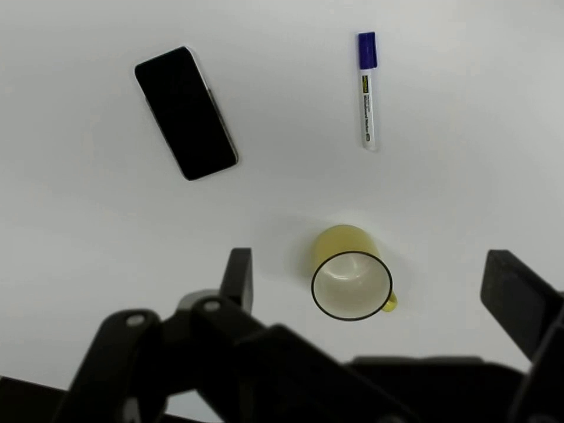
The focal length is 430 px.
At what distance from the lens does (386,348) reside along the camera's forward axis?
0.652 metres

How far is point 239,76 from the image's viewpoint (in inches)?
19.71

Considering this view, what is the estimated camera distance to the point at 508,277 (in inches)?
5.53

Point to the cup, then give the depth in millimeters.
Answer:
(346,241), 520 millimeters

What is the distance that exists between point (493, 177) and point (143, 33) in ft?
1.488

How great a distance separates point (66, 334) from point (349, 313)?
42.7cm

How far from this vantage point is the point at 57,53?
0.496 metres

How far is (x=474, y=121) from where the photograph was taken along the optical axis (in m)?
0.514

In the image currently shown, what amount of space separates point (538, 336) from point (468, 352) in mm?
593

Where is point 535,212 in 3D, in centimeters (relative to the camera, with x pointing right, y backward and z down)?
(33.2, -55.8, 0.1)

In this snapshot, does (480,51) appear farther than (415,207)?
No

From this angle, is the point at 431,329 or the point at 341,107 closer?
the point at 341,107

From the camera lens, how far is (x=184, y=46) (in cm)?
48.9

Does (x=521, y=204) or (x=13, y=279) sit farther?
(x=13, y=279)

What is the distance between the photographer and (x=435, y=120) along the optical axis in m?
0.515

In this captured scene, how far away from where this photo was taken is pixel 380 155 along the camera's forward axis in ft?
1.750

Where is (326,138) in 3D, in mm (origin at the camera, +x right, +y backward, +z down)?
(55, -527, -90)

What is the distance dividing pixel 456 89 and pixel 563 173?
0.180 m
